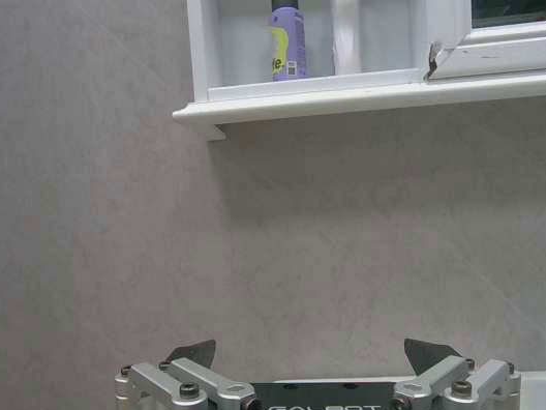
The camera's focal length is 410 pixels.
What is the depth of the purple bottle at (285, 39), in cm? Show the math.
Physical size ≈ 3.9 cm
Opposite edges: (273, 40), (304, 39)
Apparent size = √((304 - 273)² + (40 - 39)²) = 31 px
Depth = focal length × physical size / apparent size = 410 × 3.9 / 31 = 51.6 cm
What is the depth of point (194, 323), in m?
0.63
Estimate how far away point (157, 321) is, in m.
0.63
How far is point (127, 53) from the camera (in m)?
0.60
